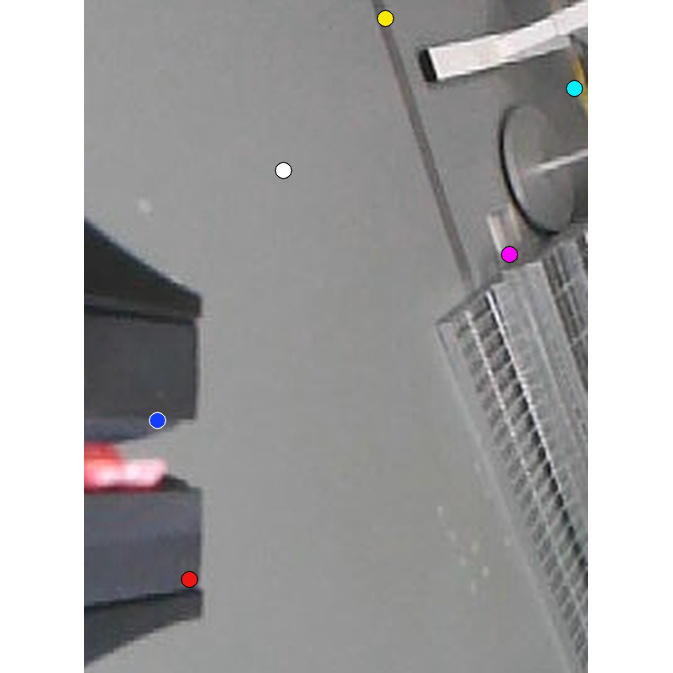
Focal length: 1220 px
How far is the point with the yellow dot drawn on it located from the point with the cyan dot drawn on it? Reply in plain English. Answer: About 0.76 metres.
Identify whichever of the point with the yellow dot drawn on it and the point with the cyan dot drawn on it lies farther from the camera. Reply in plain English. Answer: My answer is the point with the cyan dot drawn on it.
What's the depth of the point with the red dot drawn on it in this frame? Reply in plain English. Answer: Looks like 0.12 metres.
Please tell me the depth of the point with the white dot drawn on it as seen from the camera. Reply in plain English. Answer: That's 1.93 metres.
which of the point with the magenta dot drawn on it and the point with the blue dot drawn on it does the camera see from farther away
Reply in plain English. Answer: Probably the point with the magenta dot drawn on it.
